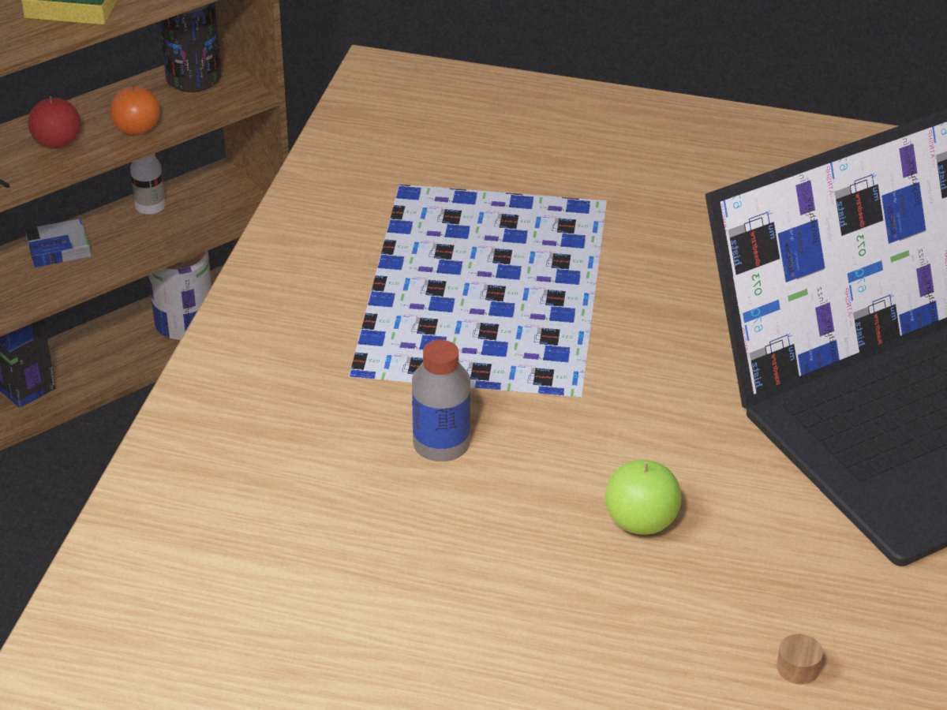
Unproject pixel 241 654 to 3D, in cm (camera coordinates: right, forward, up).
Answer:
(-18.0, 157.6, -23.3)

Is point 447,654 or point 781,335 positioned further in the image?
point 781,335

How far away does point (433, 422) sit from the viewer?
171.2 centimetres

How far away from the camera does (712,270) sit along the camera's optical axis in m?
1.94

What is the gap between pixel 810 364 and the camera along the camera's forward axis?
5.906 feet

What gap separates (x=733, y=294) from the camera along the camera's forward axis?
174.8cm

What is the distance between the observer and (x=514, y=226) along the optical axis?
1996mm

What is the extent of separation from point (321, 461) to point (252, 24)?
115.9 cm

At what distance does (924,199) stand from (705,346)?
236 millimetres

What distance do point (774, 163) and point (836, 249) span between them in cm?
30.9

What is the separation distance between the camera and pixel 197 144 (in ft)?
11.07

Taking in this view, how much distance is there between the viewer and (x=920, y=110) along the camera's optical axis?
3.46 m

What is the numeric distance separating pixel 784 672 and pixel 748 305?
0.35 m

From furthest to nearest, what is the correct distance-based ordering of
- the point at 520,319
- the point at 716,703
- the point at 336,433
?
the point at 520,319, the point at 336,433, the point at 716,703

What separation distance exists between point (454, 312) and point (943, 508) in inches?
19.21

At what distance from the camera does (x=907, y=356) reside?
183.0 cm

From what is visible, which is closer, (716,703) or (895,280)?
(716,703)

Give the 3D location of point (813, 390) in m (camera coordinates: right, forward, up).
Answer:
(0.301, 1.796, -0.031)

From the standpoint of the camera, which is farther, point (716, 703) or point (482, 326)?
point (482, 326)

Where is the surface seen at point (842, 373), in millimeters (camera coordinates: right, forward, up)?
(330, 1813, -17)

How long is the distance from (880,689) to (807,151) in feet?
2.35

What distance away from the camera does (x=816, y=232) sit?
177.4 centimetres

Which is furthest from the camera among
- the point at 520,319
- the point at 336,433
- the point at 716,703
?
the point at 520,319
